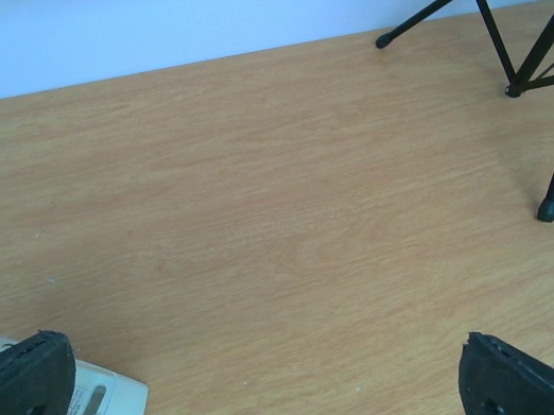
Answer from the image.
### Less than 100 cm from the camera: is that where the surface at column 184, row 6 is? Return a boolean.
True

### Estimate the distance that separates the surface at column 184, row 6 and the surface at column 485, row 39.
484 mm

